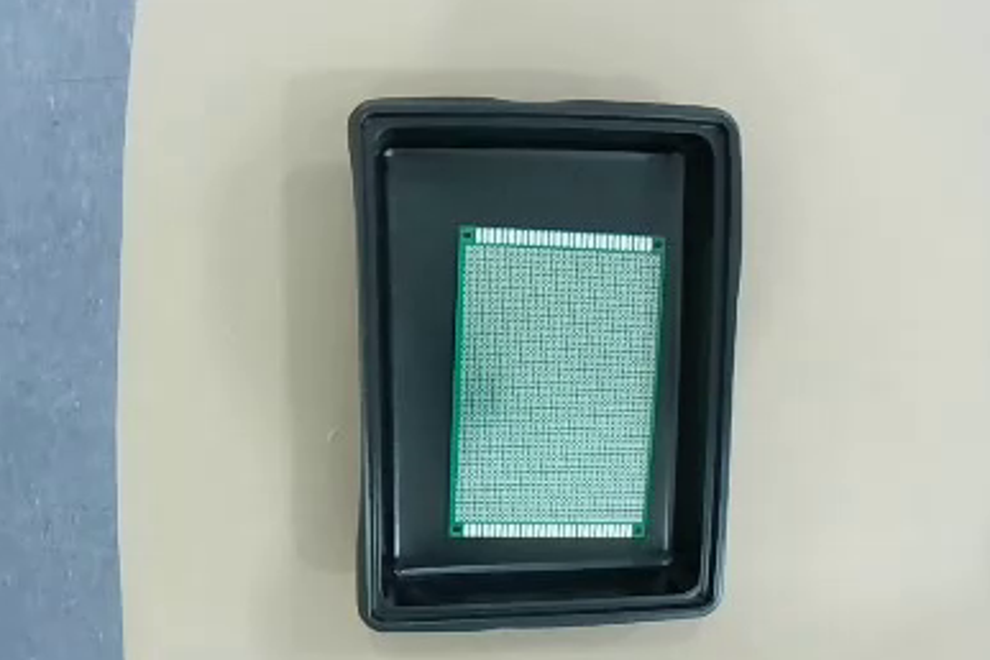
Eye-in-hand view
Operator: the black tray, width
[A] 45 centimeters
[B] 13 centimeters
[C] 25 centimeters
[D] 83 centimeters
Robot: [B] 13 centimeters
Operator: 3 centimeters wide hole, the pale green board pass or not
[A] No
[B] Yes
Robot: [A] No
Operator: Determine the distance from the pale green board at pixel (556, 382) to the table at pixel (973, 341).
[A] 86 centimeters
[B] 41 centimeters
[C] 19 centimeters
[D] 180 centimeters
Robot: [C] 19 centimeters
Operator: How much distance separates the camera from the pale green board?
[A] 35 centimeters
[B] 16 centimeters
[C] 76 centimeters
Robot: [A] 35 centimeters
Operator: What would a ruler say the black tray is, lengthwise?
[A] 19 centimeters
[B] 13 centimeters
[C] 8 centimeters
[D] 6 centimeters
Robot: [A] 19 centimeters
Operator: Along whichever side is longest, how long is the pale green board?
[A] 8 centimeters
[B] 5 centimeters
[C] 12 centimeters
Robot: [C] 12 centimeters
